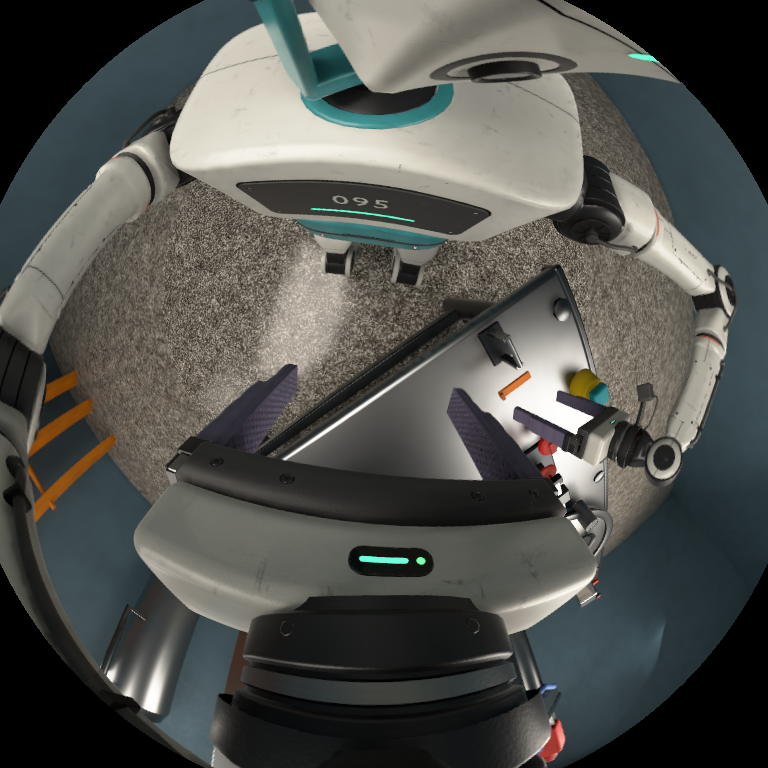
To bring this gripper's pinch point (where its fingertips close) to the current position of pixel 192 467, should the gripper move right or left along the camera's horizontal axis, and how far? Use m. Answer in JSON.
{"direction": "left", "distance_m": 0.050}

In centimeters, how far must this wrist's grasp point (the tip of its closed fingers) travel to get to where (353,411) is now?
39.3

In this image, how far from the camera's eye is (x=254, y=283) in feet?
4.06

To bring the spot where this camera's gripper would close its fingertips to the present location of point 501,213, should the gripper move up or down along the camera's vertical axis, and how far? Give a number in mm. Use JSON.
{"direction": "up", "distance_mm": 132}

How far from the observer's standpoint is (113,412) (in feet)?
4.86

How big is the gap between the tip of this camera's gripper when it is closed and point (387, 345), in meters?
1.21

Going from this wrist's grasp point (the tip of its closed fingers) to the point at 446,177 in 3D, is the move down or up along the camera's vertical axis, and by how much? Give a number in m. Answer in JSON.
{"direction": "up", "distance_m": 0.128}

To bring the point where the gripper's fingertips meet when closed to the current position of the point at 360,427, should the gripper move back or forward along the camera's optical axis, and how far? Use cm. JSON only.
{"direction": "forward", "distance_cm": 39.7}

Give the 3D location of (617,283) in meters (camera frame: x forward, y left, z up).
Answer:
(1.257, -1.779, 0.766)

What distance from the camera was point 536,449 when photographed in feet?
2.09

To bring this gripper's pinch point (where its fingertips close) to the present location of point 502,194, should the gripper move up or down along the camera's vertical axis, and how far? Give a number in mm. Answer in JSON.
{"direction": "up", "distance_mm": 124}

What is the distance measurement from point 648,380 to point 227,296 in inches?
141.66

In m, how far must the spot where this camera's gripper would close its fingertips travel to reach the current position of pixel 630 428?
0.36

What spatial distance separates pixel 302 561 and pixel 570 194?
237mm

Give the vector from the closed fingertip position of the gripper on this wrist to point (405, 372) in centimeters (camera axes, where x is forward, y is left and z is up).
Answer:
(35.9, -5.5, 3.0)

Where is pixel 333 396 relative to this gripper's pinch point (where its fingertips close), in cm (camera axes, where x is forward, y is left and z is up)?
(100.4, 23.5, -5.6)

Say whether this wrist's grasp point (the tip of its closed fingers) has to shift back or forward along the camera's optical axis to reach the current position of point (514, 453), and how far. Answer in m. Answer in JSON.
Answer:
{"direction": "back", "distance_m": 0.089}

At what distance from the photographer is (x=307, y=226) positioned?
0.34 meters

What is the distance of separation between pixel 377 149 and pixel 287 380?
0.539 feet

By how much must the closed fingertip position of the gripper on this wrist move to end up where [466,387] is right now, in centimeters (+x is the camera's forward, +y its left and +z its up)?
(37.0, -20.1, -0.4)
